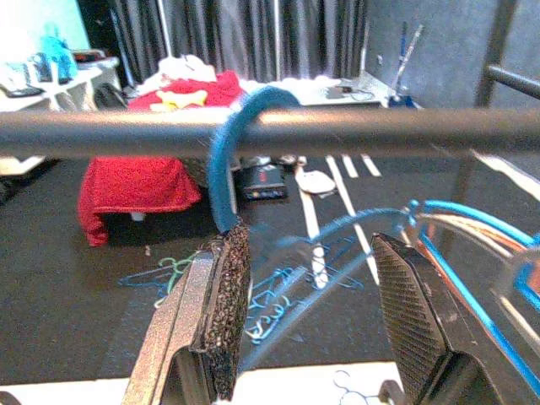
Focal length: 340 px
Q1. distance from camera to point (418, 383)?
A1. The depth is 3.0 inches.

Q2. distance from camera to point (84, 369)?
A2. The depth is 37.0 inches.

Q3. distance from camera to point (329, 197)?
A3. The depth is 62.7 inches.

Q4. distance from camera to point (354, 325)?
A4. The depth is 40.1 inches.

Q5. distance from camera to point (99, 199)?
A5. The depth is 49.2 inches.

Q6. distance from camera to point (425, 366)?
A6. The depth is 2.9 inches.

